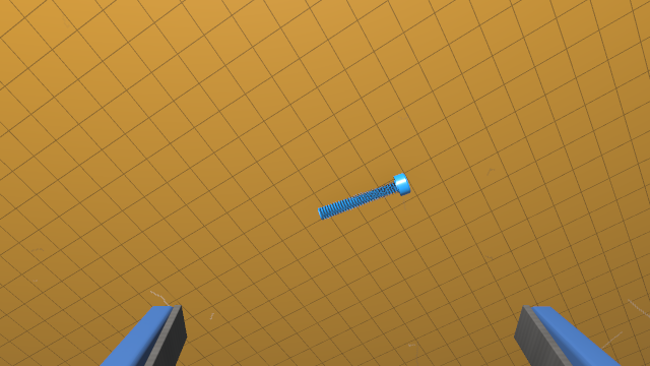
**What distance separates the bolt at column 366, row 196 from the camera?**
roughly 16.4 cm

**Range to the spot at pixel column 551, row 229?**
roughly 18.1 cm

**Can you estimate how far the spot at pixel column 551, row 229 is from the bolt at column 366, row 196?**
roughly 9.4 cm

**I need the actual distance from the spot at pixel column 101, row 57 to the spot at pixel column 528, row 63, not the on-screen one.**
roughly 16.7 cm

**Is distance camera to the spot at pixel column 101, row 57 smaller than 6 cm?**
no

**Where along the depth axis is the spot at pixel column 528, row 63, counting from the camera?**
roughly 15.0 cm

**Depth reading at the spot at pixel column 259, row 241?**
roughly 18.0 cm

